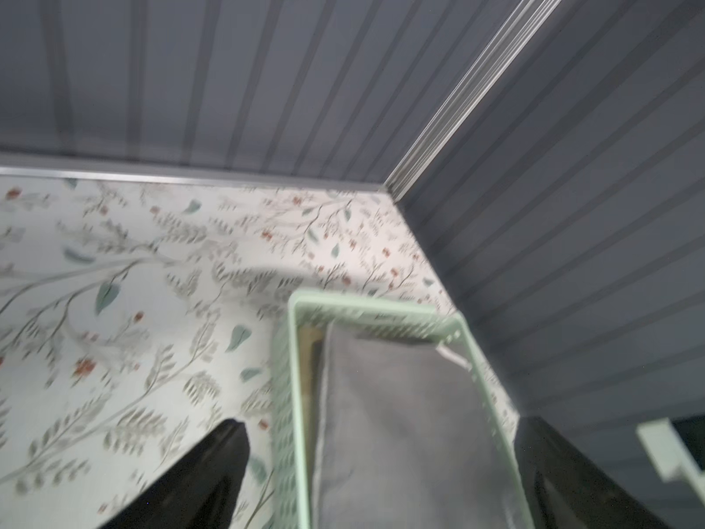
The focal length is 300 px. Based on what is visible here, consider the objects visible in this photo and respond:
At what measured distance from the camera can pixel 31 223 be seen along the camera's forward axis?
290 mm

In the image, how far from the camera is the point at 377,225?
55.9 cm

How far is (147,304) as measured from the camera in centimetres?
30.1

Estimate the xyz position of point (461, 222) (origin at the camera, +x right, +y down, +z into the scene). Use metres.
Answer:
(0.225, -0.081, 0.588)

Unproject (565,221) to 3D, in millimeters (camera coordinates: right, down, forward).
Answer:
(346, -65, 451)

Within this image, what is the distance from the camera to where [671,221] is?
35.8cm

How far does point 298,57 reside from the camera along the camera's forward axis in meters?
0.38

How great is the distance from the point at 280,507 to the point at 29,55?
0.42 m

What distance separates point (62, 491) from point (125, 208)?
0.24 meters

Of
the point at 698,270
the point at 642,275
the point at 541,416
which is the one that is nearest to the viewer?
the point at 698,270

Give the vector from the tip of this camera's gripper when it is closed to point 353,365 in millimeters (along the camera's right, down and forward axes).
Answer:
(-7, 37, 180)

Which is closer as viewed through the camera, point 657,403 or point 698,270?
point 698,270

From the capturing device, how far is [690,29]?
0.33 meters

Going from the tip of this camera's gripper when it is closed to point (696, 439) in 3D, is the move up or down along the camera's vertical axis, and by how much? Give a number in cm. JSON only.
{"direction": "down", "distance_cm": 5.5}

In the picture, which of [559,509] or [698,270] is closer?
[559,509]

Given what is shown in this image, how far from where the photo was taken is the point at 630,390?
0.41 metres

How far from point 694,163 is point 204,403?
2.019 feet

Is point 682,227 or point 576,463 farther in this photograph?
point 682,227

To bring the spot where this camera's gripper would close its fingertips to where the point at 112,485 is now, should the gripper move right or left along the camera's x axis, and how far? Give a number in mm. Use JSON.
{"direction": "left", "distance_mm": 179}

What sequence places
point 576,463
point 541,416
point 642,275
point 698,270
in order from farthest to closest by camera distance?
1. point 541,416
2. point 642,275
3. point 698,270
4. point 576,463

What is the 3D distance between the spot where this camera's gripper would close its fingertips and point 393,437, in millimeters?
194

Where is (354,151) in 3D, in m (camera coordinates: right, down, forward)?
(0.007, -0.199, 0.557)

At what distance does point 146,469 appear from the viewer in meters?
0.24

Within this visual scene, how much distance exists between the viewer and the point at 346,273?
452 millimetres

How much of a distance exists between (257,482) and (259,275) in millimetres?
201

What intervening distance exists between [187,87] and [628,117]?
57.0cm

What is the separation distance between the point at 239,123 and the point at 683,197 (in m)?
0.59
